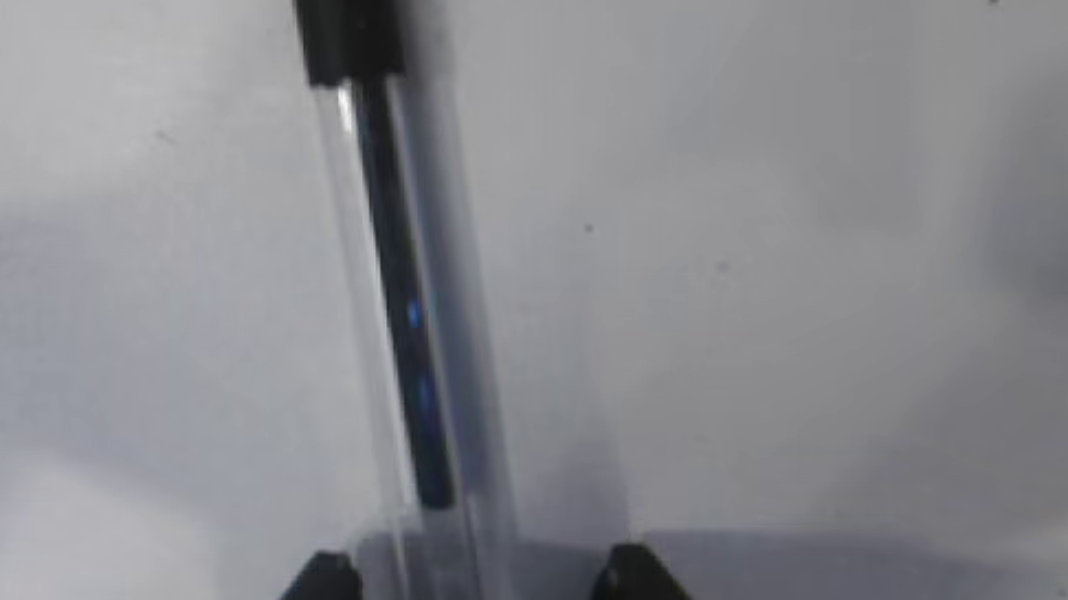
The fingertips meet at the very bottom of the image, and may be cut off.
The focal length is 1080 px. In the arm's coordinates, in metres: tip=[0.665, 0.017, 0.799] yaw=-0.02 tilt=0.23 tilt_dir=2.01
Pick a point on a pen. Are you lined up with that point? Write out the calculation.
Pen: at (409, 341)
Where the gripper would land: (471, 579)
Gap right in the picture ≈ -0.007 m
Gap up in the picture ≈ 0.027 m
Picture right, in the arm's axes = (cos(yaw), sin(yaw)) = (cos(-0.02), sin(-0.02)) = (1.000, -0.020)
Picture up, in the arm's axes = (-sin(yaw), cos(yaw)) = (0.020, 1.000)
Move = gap right × picture right + gap up × picture up = -0.007 × (1.000, -0.020) + 0.027 × (0.020, 1.000) = (-0.006, 0.027) m
New position = tip + move = (0.665, 0.017) + (-0.006, 0.027) = (0.659, 0.044) m
Distance to move = √((-0.006)² + 0.027²) = 0.028 m
Lined up (within 0.02 m)? 0.028 ≥ 0.02, so no
